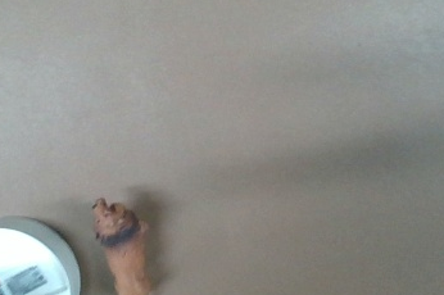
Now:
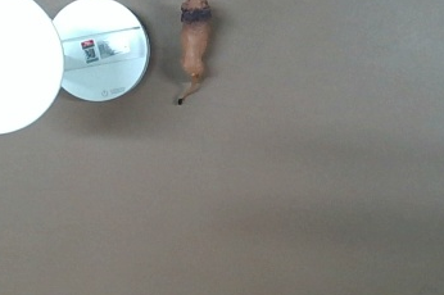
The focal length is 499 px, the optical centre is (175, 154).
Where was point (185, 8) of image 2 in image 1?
[97, 233]
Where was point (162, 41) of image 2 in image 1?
[89, 248]
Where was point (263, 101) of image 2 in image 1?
[244, 292]
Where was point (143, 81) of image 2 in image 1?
out of view
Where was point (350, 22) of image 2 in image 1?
[331, 163]
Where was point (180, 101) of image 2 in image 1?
out of view
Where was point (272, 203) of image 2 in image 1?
out of view
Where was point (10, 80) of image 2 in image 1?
out of view
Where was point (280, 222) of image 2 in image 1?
out of view
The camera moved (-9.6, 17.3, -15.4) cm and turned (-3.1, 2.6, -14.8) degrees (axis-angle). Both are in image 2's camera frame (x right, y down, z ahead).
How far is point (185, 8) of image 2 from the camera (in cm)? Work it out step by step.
Match in image 1: (97, 233)
Lens distortion: small
Without the rotation = (97, 233) rotated by (3.1, -2.6, 14.8) degrees = (60, 181)
Parallax in y = 181 - 8 = 173 px
Pixels from centre = 181 - 154 = 27 px
Depth = (focal length · move down - pixels from centre · move ahead) / parallax = (499 · 17.3 - 27 · (-15.4)) / 173 = (8632.7 - (-415.8)) / 173 = 9048.5 / 173 = 52.3 cm
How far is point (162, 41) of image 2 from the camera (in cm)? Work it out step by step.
Match in image 1: (89, 248)
Lens distortion: small
Without the rotation = (89, 248) rotated by (3.1, -2.6, 14.8) degrees = (49, 193)
Parallax in y = 193 - 41 = 152 px
Pixels from centre = 193 - 154 = 39 px
Depth = (focal length · move down - pixels from centre · move ahead) / parallax = (499 · 17.3 - 39 · (-15.4)) / 152 = (8632.7 - (-600.6)) / 152 = 9233.3 / 152 = 60.7 cm
